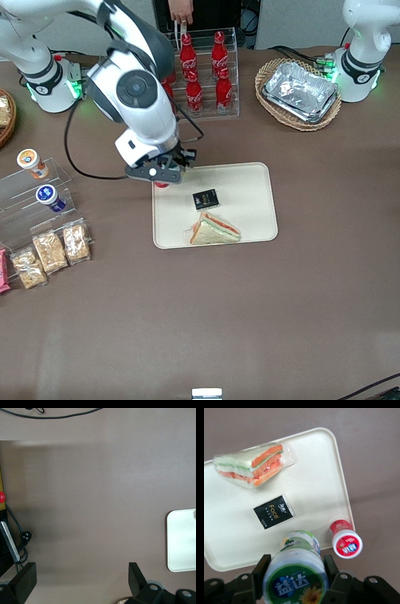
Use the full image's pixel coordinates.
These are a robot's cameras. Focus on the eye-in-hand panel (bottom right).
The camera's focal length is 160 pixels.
[INFO] the small black box at 274,511 physical width: 7.1 cm
